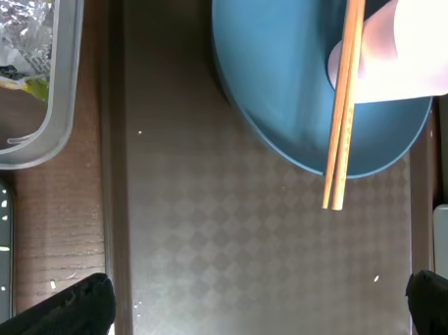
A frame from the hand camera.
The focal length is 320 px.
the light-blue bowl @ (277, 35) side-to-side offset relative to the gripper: right 1.6 cm
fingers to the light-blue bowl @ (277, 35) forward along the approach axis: 21.2 cm
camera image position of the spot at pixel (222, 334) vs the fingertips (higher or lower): lower
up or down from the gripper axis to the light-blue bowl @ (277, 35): up
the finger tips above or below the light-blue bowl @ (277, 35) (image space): below
